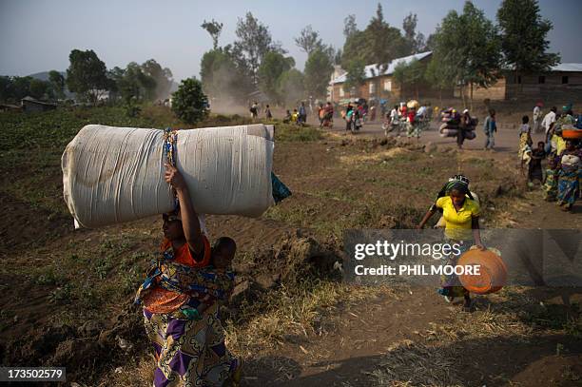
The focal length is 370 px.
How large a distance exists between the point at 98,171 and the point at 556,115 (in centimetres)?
1481

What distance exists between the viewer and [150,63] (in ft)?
224

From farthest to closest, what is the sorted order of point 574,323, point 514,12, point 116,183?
point 514,12
point 574,323
point 116,183

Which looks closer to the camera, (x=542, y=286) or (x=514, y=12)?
(x=542, y=286)

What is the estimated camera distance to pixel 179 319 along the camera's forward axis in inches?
91.6

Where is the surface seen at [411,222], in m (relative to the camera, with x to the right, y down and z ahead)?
(2.06, 0.49, 6.26)

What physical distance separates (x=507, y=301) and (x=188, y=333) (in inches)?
145

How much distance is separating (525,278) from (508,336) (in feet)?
5.50

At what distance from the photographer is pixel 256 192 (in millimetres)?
2309

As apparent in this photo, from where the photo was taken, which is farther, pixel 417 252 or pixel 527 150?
pixel 527 150

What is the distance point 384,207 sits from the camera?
6.66 meters

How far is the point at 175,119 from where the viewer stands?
81.4ft

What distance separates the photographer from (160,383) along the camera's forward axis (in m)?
2.39

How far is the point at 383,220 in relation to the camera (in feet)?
19.4

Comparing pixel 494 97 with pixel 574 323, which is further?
pixel 494 97

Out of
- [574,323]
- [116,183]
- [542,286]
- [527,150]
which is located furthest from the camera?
[527,150]

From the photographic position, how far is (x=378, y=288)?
4.48m

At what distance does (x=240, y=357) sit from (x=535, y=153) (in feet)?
29.7

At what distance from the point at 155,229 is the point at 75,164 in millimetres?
5054

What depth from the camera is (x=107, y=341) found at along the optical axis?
3.27 meters

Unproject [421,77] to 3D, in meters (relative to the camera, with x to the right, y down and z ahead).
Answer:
(12.56, -11.15, 35.16)

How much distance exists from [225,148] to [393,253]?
3892 millimetres

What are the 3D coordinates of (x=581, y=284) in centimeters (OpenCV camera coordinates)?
(367, 115, 462)
